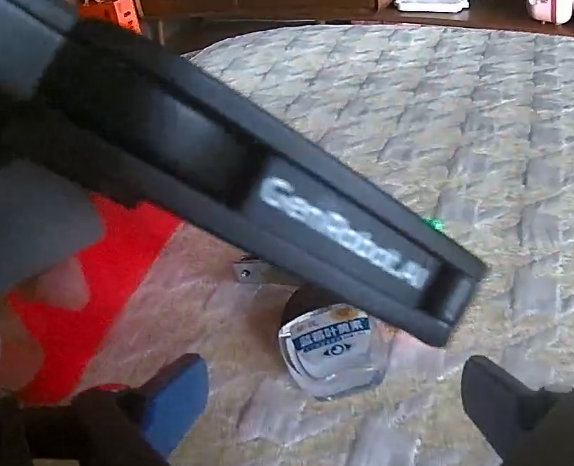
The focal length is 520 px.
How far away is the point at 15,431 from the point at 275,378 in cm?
13.0

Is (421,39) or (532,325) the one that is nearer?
(532,325)

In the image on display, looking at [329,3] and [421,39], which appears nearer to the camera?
[421,39]

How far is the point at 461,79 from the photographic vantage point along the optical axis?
0.368 meters

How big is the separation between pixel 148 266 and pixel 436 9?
1578mm

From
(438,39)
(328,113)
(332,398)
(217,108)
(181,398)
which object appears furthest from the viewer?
(438,39)

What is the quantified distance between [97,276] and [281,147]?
17.4cm

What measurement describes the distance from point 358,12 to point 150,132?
1737 mm

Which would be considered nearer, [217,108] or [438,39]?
[217,108]

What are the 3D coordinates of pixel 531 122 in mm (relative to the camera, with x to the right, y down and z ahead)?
(156, -73, 305)

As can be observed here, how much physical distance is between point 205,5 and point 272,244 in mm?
2105

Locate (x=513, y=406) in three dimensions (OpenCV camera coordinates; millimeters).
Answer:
(46, 36, 97)

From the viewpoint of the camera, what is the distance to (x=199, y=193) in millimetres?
77

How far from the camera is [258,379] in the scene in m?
0.196

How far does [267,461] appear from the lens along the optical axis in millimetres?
167

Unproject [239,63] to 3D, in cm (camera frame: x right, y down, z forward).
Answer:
(-4.5, -15.2, 45.2)

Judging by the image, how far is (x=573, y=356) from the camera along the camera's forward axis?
0.172m

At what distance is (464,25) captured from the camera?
1475 millimetres

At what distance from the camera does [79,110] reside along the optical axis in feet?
0.237

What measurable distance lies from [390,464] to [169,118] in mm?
135

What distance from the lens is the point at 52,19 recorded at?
71 millimetres

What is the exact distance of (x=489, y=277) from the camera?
213mm

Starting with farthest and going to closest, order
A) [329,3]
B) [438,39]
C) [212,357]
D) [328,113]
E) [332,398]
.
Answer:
[329,3]
[438,39]
[328,113]
[212,357]
[332,398]
